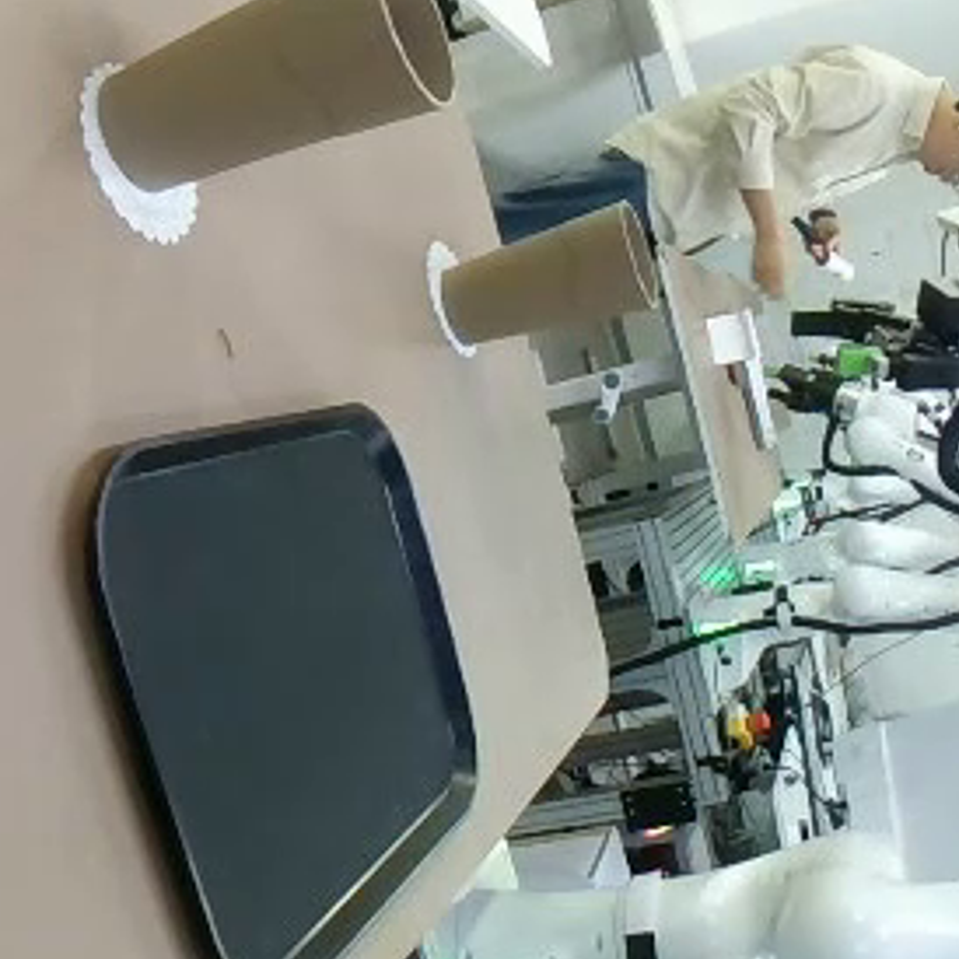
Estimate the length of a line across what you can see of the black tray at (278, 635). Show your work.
True size ≈ 26.0 cm
Edges: (222, 433), (360, 928)
Apparent size = √((360 − 222)² + (928 − 433)²) = 514 px
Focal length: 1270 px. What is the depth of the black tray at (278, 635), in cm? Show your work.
Distance = focal length × true size ÷ apparent size = 1270 × 26.0 ÷ 514 = 64.2 cm
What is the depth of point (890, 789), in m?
2.56
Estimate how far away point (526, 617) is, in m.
1.00
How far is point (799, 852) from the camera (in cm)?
105.7
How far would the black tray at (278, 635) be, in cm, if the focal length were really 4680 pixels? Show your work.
Distance = focal length × true size ÷ apparent size = 4680 × 26.0 ÷ 514 = 236.7 cm
